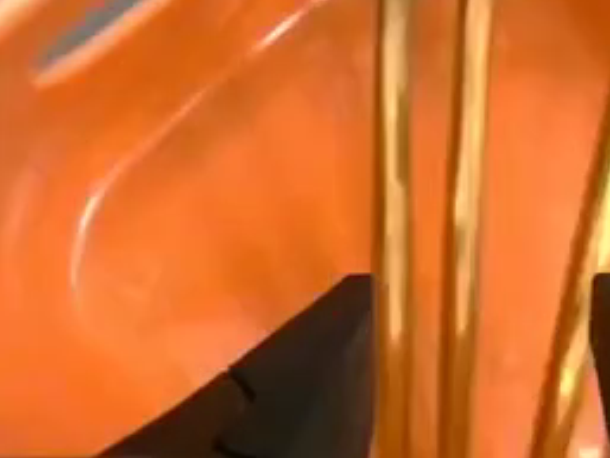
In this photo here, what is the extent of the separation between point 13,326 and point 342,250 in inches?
2.58

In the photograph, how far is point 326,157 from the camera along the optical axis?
16.2cm

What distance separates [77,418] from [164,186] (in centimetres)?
4.8

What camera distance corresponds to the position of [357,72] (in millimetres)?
159

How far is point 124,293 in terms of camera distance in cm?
16.5

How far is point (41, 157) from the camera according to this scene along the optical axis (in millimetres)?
158

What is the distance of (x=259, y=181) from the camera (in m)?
0.162

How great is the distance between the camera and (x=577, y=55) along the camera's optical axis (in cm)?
15.8

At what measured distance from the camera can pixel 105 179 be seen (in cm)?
16.2

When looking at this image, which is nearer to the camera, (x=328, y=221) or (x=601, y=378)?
(x=601, y=378)

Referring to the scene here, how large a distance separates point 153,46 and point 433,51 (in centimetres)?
5.5

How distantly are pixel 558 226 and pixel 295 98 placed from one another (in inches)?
2.51

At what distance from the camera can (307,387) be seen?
0.072m

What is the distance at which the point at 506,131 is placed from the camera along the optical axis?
16.2 cm

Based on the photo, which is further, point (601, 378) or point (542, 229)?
point (542, 229)

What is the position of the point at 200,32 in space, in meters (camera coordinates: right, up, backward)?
(-0.020, 0.039, -0.155)

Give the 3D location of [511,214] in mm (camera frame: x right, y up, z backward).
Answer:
(45, 3, -165)

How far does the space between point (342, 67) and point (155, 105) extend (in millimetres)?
39

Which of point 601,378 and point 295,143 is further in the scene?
point 295,143

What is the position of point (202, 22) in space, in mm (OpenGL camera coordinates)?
(-20, 41, -155)

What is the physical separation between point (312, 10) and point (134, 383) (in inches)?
3.32
